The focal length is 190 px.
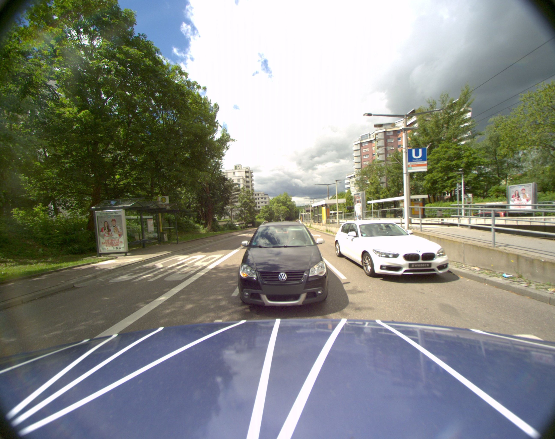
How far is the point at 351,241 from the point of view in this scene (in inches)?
242

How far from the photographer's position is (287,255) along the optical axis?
3.81 meters

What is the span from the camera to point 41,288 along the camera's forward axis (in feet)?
17.1

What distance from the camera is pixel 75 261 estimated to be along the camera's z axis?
978 cm

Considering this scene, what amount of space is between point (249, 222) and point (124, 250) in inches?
1567

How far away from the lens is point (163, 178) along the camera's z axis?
503 inches

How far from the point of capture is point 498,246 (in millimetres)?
5178

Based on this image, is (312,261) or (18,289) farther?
(18,289)

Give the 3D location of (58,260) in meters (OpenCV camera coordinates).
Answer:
(-11.12, 1.97, 9.85)

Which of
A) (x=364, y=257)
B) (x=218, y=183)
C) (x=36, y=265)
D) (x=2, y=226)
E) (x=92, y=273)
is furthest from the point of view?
(x=218, y=183)

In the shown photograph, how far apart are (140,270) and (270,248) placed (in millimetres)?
5514

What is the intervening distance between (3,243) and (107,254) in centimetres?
530

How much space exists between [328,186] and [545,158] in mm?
31180

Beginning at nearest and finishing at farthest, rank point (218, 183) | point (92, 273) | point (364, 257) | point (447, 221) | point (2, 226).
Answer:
point (364, 257), point (92, 273), point (2, 226), point (447, 221), point (218, 183)

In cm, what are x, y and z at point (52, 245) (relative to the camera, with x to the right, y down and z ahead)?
(-1271, 134, 1095)

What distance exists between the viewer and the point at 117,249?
9.17m

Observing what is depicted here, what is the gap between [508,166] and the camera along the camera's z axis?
39.5 m

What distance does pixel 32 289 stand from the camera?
202 inches

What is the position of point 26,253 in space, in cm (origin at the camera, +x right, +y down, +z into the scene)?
(-1235, 156, 956)

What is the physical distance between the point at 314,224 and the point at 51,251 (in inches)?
1116

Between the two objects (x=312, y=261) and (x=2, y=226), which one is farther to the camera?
(x=2, y=226)

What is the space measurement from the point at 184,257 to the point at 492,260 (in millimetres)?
11066

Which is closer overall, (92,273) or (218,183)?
(92,273)
